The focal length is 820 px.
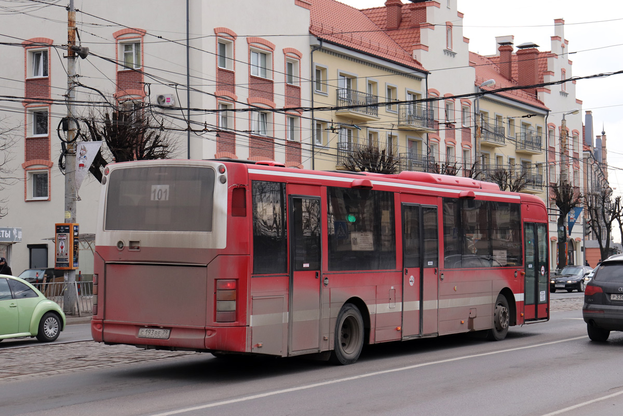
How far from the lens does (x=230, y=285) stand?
10.3m

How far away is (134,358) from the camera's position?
1308 centimetres

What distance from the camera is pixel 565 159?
2721 inches

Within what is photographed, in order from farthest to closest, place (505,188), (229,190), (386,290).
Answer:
1. (505,188)
2. (386,290)
3. (229,190)

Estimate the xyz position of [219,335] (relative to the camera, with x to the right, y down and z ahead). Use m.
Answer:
(-1.15, 1.58, 10.23)

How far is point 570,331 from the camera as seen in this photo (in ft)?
59.9

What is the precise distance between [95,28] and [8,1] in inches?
241

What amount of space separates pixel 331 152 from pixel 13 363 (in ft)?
100

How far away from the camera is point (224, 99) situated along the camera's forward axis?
35.8 m

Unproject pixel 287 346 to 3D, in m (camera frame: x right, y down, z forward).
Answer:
(-0.32, 1.86, 11.05)

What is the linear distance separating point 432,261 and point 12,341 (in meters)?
9.08

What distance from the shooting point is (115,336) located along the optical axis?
1095 cm

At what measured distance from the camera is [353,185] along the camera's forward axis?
12.5 m

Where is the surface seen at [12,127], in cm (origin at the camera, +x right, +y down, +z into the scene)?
(-1455, -390, 3994)

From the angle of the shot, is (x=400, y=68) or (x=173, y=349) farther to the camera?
(x=400, y=68)

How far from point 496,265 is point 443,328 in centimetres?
227

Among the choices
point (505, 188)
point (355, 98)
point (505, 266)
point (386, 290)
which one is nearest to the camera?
point (386, 290)

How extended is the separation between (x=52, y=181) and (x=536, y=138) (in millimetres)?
40791

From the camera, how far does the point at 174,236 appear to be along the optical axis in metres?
10.6

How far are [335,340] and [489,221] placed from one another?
5.34 metres

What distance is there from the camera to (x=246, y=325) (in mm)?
10367

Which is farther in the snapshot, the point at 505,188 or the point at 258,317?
the point at 505,188
